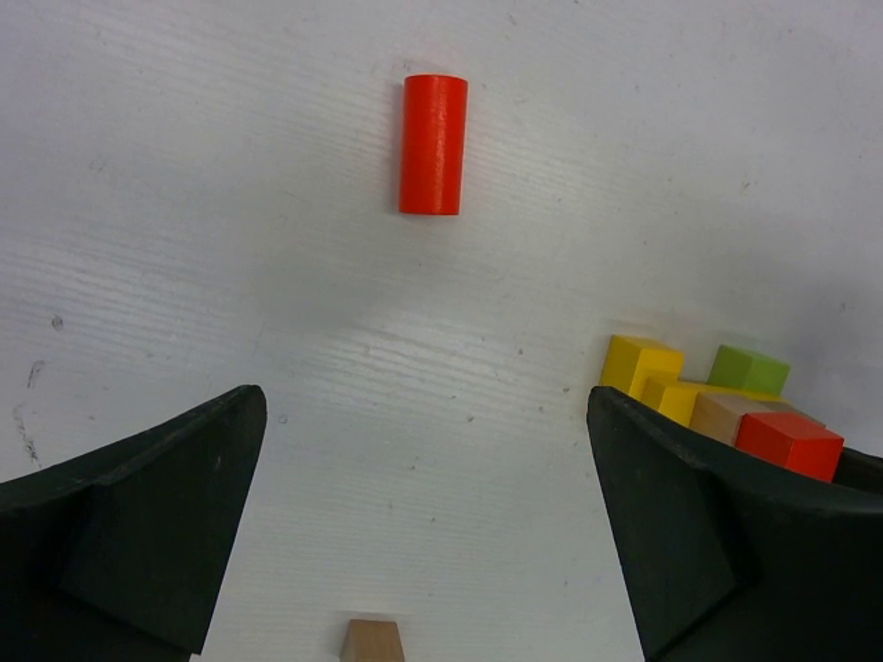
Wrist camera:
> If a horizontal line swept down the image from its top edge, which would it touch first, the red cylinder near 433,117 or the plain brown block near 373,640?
the red cylinder
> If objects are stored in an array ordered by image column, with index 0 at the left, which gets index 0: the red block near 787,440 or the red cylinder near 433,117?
the red cylinder
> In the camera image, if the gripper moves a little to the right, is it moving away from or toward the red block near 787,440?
toward
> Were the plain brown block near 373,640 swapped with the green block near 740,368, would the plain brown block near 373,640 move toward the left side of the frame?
no
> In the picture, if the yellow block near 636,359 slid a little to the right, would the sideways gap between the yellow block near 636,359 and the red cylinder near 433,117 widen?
yes
